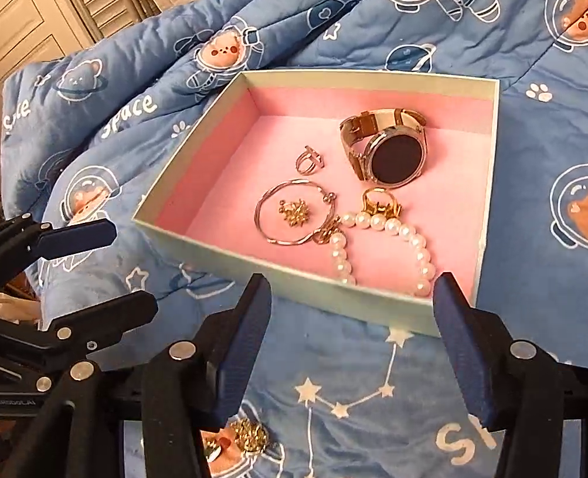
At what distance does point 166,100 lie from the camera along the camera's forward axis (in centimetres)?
31.7

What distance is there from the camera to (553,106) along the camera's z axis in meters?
0.202

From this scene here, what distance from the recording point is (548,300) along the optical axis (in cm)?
15.0

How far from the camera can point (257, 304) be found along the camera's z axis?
0.361ft

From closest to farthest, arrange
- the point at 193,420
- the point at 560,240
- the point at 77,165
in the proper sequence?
1. the point at 193,420
2. the point at 560,240
3. the point at 77,165

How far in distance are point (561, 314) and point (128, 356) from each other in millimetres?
259

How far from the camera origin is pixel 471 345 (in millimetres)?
78

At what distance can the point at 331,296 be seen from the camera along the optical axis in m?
0.166

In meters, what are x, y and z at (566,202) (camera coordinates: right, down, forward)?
(0.161, -0.016, 0.170)

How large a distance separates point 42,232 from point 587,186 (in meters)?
0.340

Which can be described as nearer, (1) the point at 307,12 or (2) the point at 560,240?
(2) the point at 560,240

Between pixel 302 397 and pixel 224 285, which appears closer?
pixel 302 397

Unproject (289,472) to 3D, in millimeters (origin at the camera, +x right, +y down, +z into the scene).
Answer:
(-7, 119, 155)

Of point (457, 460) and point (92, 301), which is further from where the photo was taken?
point (92, 301)

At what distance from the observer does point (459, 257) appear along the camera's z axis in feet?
0.605

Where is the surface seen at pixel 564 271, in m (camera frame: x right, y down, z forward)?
(0.142, 0.023, 0.153)

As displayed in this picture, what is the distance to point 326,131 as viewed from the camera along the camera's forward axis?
0.267 meters

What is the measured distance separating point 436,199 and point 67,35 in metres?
2.173

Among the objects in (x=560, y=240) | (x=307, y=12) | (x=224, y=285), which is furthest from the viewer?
(x=307, y=12)

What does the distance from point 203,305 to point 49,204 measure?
24.0 cm

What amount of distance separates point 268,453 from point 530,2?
13.72 inches

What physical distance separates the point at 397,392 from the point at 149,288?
0.575 feet

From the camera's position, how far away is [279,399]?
0.178 m
